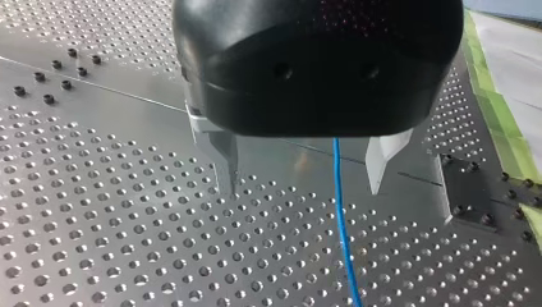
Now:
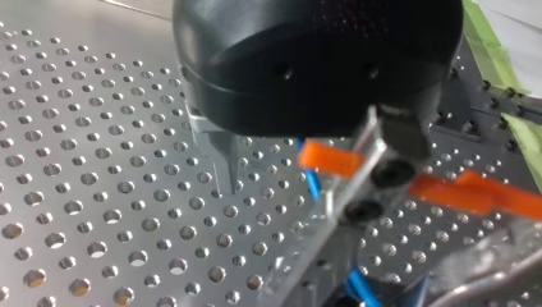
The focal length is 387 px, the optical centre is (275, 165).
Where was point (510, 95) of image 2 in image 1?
[528, 185]
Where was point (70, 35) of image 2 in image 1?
[162, 142]
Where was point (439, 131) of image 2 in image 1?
[459, 222]
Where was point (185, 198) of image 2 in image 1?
[248, 281]
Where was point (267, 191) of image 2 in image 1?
[311, 275]
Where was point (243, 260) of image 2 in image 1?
out of view
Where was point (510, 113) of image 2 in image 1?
[527, 203]
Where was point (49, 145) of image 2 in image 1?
[150, 235]
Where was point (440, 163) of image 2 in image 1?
[459, 252]
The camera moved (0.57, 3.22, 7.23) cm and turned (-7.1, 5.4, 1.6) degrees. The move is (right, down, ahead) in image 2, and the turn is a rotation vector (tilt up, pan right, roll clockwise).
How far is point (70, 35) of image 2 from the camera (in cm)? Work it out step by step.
Same point in image 1: (162, 142)
Lens distortion: small
With the camera's turn undone = (162, 142) rotated by (7.1, -5.4, -1.6) degrees = (118, 96)
Shift in y = 96 - 35 = 61 px
Pixels from centre = 96 - 165 = -69 px
Depth = (focal length · move down - pixels from centre · move ahead) / shift = (387 · 3.22 - (-69) · 7.23) / 61 = (1246.14 - (-498.87)) / 61 = 1745.01 / 61 = 28.6 cm
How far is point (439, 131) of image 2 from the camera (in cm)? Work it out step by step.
Same point in image 1: (459, 222)
Lens distortion: small
With the camera's turn undone = (459, 222) rotated by (7.1, -5.4, -1.6) degrees = (415, 168)
Shift in y = 168 - 131 = 37 px
Pixels from centre = 168 - 165 = 3 px
Depth = (focal length · move down - pixels from centre · move ahead) / shift = (387 · 3.22 - 3 · 7.23) / 37 = (1246.14 - 21.69) / 37 = 1224.45 / 37 = 33.1 cm
